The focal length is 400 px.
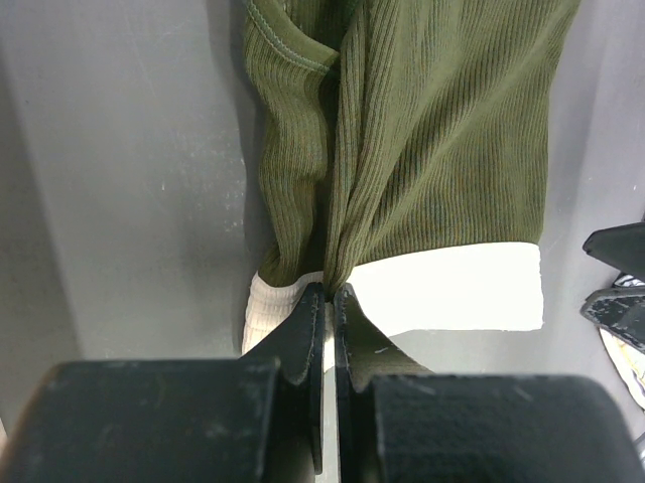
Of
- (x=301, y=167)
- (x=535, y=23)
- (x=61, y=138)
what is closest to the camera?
(x=61, y=138)

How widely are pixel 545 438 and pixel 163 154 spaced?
4.48 inches

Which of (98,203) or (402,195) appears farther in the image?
(402,195)

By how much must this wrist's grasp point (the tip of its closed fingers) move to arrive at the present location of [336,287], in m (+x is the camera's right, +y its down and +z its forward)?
(0.002, -0.004, -0.018)

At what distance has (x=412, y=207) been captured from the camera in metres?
0.151

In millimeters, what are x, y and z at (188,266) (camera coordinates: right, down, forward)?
(-45, 8, 127)

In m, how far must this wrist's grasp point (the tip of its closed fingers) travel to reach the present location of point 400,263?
0.029

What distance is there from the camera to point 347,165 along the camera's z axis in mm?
124

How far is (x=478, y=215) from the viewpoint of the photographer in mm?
159

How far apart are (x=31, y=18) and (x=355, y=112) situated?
8.4 centimetres

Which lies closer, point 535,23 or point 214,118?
point 214,118

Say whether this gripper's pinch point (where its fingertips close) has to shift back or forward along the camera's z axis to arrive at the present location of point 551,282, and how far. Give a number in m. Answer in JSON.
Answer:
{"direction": "forward", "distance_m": 0.107}

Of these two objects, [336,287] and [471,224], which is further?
[471,224]

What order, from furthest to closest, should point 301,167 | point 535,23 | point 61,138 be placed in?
point 535,23, point 301,167, point 61,138

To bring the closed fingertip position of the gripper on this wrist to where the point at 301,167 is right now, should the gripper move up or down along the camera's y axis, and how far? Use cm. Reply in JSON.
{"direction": "up", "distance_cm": 4.3}

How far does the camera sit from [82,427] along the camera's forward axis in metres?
0.031

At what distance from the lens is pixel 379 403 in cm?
3.2

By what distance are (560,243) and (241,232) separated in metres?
0.211

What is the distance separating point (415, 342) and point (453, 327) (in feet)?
0.118

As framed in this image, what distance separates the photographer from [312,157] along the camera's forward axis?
123 mm

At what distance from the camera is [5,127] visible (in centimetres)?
9.4

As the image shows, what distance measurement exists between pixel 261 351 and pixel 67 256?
0.216 ft

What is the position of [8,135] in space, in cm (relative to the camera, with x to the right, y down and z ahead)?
(-7.8, -2.6, 9.5)

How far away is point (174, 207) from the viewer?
120 mm

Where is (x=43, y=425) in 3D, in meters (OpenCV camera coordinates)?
(-0.023, 0.015, 0.031)

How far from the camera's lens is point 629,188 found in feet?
0.914

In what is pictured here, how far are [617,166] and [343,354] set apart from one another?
0.270 metres
